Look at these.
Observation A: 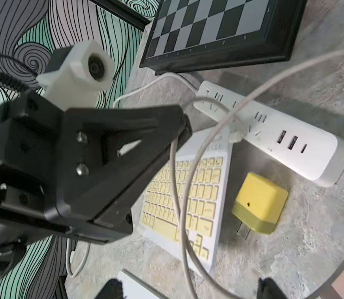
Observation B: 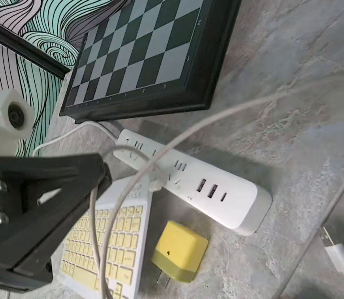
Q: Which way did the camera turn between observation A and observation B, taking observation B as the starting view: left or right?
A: Left.
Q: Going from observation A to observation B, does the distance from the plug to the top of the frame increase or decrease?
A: Increase.
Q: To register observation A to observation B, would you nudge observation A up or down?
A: Down.
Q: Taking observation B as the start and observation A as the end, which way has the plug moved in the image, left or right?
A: Right.
